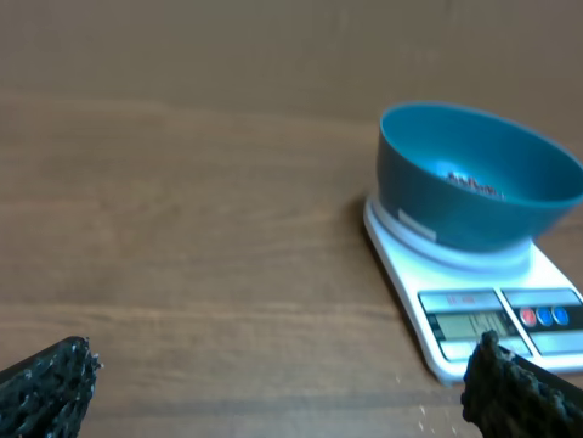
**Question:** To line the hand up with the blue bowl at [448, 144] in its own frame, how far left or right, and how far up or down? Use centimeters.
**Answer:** right 16.4, down 3.5

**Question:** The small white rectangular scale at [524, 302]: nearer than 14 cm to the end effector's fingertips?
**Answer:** no

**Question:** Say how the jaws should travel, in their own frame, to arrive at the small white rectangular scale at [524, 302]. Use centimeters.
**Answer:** right 18.3, down 11.8, forward 17.4

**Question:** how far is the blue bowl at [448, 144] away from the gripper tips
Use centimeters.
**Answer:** 36.3

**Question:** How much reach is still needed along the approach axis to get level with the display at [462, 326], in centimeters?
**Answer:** 14.6

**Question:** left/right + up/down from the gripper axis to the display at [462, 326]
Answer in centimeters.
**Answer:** right 12.4, down 11.7

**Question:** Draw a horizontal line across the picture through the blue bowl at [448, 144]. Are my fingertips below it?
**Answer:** yes

